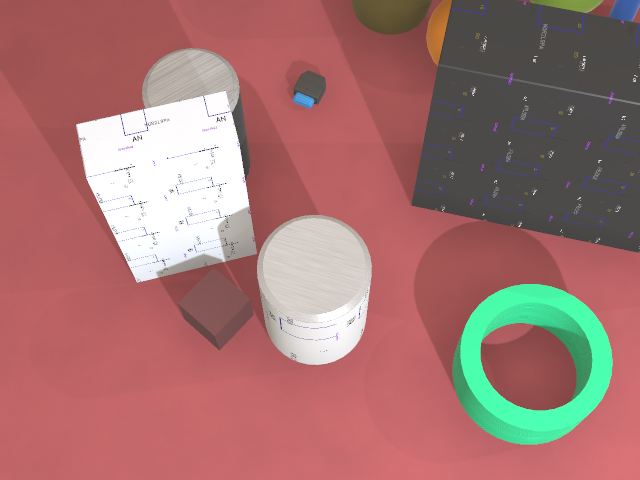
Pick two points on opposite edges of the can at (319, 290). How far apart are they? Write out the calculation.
Actual size ≈ 7.0 cm
Endpoints: (260, 290), (369, 290)
Size in the image = 369 - 260 = 109 px
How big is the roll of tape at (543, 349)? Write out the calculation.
Actual size ≈ 11.1 cm
Endpoints: (473, 420), (586, 307)
Size in the image = √((586 - 473)² + (420 - 307)²) = 160 px
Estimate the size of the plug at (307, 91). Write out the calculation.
Actual size ≈ 2.8 cm
Endpoints: (301, 104), (317, 74)
Size in the image = √((317 - 301)² + (104 - 74)²) = 34 px
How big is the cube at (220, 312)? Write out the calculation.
Actual size ≈ 4.5 cm
Endpoints: (194, 287), (238, 329)
Size in the image = √((238 - 194)² + (329 - 287)²) = 61 px
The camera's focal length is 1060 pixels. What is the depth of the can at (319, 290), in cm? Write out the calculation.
Depth = focal length × actual size / size in the image = 1060 × 7.0 / 109 = 68.1 cm
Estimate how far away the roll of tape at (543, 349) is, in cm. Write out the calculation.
Depth = focal length × actual size / size in the image = 1060 × 11.1 / 160 = 73.5 cm
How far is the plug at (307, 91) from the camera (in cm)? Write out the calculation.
Depth = focal length × actual size / size in the image = 1060 × 2.8 / 34 = 87.3 cm
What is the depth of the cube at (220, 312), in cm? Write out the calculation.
Depth = focal length × actual size / size in the image = 1060 × 4.5 / 61 = 78.2 cm
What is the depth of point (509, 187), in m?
0.747
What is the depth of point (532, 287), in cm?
73.8
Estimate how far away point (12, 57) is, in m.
0.865
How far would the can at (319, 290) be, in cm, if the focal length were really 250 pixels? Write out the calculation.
Depth = focal length × actual size / size in the image = 250 × 7.0 / 109 = 16.1 cm
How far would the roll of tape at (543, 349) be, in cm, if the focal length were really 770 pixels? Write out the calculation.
Depth = focal length × actual size / size in the image = 770 × 11.1 / 160 = 53.4 cm
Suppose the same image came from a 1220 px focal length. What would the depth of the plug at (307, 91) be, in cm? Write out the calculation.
Depth = focal length × actual size / size in the image = 1220 × 2.8 / 34 = 100.5 cm
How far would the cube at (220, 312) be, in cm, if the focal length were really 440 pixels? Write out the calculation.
Depth = focal length × actual size / size in the image = 440 × 4.5 / 61 = 32.5 cm
